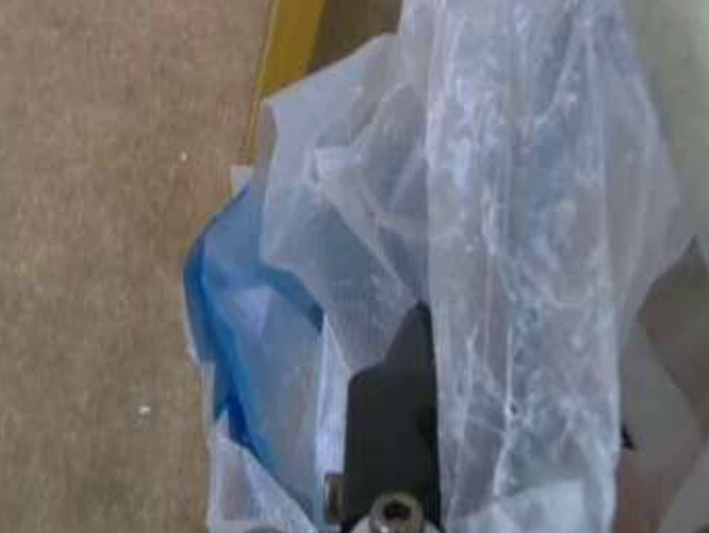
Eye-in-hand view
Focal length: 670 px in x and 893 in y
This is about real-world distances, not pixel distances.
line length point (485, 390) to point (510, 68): 4.0 cm
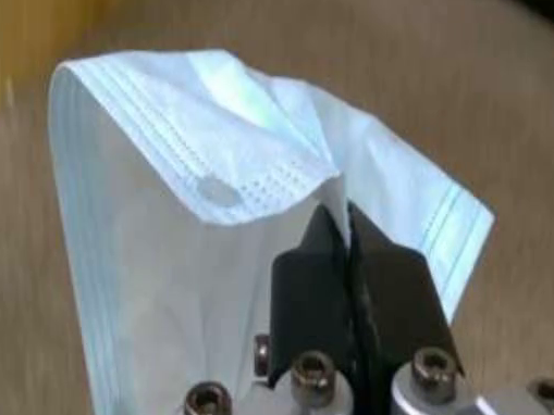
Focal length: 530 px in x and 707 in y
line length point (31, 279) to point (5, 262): 1.7 cm
